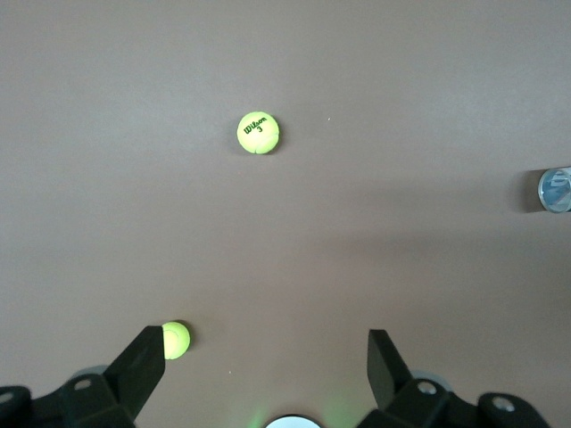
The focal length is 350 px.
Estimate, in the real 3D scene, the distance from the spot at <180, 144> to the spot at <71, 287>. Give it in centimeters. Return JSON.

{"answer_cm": 36.3}

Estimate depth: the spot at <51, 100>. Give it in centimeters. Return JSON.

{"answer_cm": 60.8}

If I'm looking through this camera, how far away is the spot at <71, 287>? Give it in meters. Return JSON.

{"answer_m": 0.677}

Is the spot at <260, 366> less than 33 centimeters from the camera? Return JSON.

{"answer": false}

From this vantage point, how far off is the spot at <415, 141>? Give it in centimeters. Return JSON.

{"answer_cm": 60.5}

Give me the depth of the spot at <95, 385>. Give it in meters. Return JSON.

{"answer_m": 0.104}

